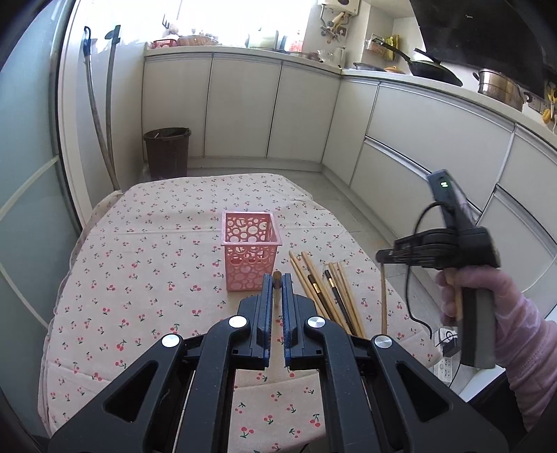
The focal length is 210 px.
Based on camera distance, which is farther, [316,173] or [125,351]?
[316,173]

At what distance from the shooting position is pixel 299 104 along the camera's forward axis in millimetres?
1185

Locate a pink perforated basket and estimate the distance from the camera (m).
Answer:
(251, 253), 0.276 m

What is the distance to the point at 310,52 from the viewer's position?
1.362 metres

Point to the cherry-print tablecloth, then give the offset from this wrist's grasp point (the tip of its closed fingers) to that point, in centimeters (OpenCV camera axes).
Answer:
(157, 251), offset (-22.9, 1.0, 22.6)

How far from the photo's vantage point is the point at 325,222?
528 mm

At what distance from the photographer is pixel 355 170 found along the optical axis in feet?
3.735

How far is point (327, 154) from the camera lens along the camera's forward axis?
1.406m

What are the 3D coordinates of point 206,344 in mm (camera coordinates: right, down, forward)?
(-25, 40, 63)

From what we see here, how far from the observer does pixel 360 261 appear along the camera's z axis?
1.406ft

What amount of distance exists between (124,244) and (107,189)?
20.31 inches

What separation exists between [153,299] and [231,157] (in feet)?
3.872

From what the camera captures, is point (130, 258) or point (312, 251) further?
point (312, 251)

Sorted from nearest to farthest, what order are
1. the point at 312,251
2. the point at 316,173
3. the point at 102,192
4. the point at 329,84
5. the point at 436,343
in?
the point at 312,251 < the point at 436,343 < the point at 102,192 < the point at 329,84 < the point at 316,173

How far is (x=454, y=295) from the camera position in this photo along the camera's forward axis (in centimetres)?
15.9

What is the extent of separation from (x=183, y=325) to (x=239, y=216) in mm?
183

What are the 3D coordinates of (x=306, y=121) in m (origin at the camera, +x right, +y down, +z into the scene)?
(0.180, -0.691, 1.272)

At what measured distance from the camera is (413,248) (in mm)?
197

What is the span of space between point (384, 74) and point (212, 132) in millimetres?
1016

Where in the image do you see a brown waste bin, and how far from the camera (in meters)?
(168, 152), 0.899 meters
